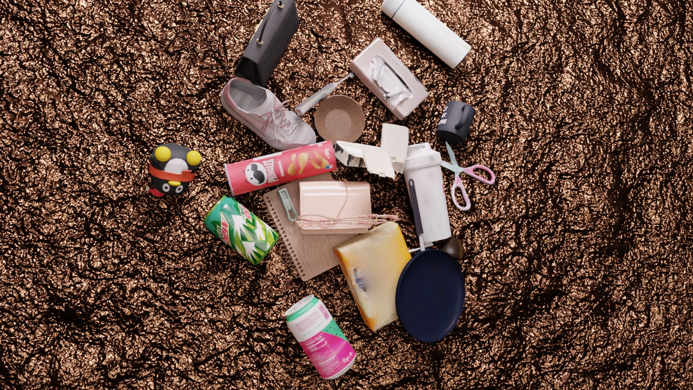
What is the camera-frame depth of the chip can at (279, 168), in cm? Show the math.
Edge pixels: (227, 179), (334, 154)
Actual size across the view ≈ 23.7 cm
Size in the image = sqrt((334 - 227)^2 + (179 - 154)^2) = 110 px
Focal length ≈ 500 px
Distance = focal length * actual size / size in the image = 500 * 23.7 / 110 = 107.7 cm
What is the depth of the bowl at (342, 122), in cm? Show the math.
Edge pixels: (314, 119), (365, 119)
Actual size across the view ≈ 11.5 cm
Size in the image = 365 - 314 = 51 px
Distance = focal length * actual size / size in the image = 500 * 11.5 / 51 = 112.7 cm
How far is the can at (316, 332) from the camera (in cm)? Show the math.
Edge pixels: (297, 302), (344, 373)
Actual size across the view ≈ 18.0 cm
Size in the image = sqrt((344 - 297)^2 + (373 - 302)^2) = 85 px
Distance = focal length * actual size / size in the image = 500 * 18.0 / 85 = 105.9 cm
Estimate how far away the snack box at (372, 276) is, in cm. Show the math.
Edge pixels: (360, 234), (395, 320)
Actual size across the view ≈ 20.2 cm
Size in the image = sqrt((395 - 360)^2 + (320 - 234)^2) = 93 px
Distance = focal length * actual size / size in the image = 500 * 20.2 / 93 = 108.6 cm
